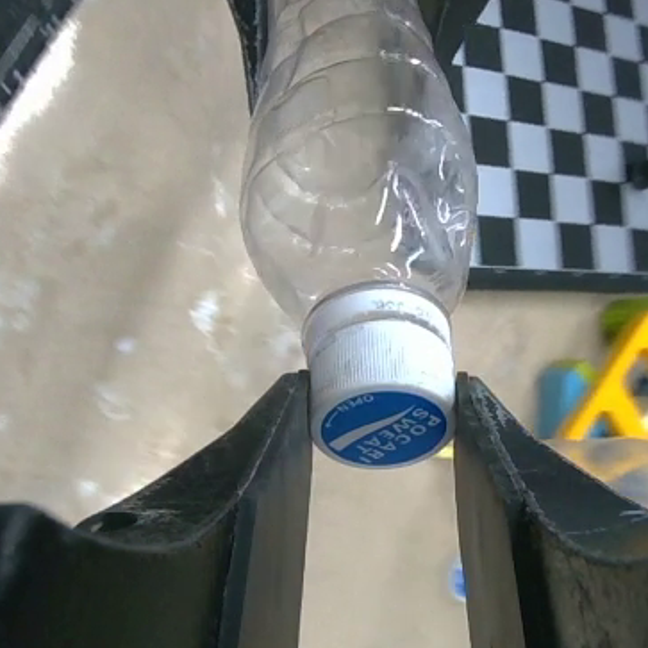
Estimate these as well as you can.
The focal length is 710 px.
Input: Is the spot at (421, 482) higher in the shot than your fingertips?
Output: no
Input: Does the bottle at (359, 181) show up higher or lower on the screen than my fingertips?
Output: higher
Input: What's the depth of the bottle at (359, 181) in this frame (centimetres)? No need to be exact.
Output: 16
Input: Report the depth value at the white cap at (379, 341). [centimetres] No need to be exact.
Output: 14
